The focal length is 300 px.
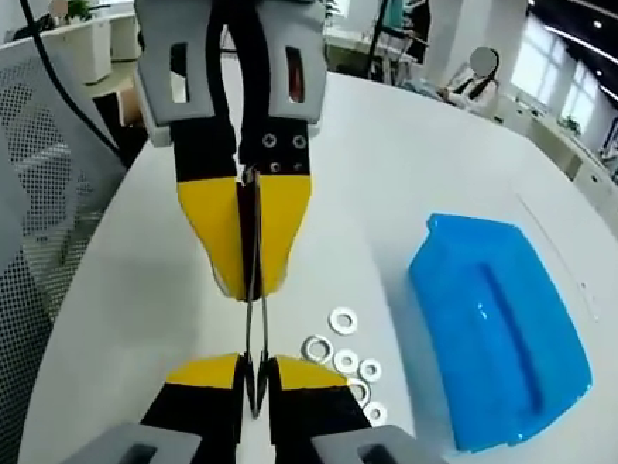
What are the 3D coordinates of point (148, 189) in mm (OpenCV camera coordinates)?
(-139, -37, 232)

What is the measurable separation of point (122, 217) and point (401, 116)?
534 mm

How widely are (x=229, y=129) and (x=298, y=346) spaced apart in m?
0.126

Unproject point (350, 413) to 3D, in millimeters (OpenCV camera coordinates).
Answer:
(13, 49, 70)

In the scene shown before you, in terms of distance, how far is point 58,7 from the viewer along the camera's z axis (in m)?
1.642

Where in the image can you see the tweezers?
[253,334]

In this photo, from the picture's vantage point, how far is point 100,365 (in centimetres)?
12.1

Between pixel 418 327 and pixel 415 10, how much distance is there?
7.953 feet

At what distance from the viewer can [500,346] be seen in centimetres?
19.5

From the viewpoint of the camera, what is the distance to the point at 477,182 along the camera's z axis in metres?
0.410

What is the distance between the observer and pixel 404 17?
1.630m

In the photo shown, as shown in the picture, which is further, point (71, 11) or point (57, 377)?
point (71, 11)

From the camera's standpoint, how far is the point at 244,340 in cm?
16.1

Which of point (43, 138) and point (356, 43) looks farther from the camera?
point (356, 43)

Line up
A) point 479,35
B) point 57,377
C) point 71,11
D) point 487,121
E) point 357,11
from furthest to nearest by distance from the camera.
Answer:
point 357,11, point 479,35, point 71,11, point 487,121, point 57,377

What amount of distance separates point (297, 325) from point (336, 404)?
104 millimetres

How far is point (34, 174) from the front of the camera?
154 millimetres

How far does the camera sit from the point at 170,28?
0.278 feet
